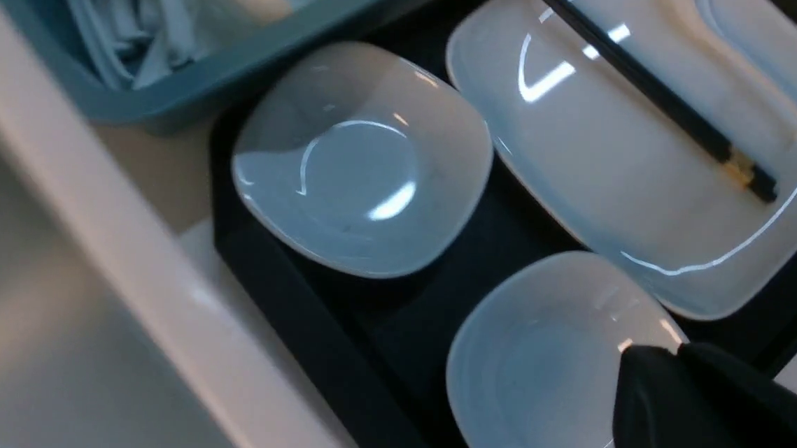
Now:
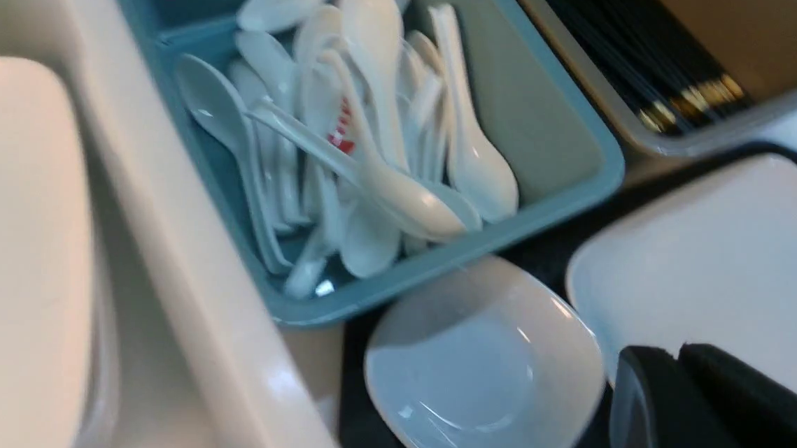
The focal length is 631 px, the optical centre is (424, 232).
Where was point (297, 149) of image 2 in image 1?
out of view
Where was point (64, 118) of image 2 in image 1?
out of view
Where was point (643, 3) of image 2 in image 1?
out of view
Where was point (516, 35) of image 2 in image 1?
out of view
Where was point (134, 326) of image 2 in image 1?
out of view
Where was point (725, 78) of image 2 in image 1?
out of view
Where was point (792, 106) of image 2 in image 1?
out of view
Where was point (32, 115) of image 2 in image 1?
out of view
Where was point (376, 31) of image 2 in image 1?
out of view
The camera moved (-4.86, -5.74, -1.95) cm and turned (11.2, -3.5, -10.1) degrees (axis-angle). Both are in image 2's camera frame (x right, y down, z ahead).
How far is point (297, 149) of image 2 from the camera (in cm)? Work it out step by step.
Same point in image 1: out of view, so can't triangulate
Depth by eye ≈ 40.0 cm
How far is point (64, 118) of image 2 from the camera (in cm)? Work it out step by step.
Same point in image 1: out of view, so can't triangulate
Depth by eye ≈ 30.7 cm
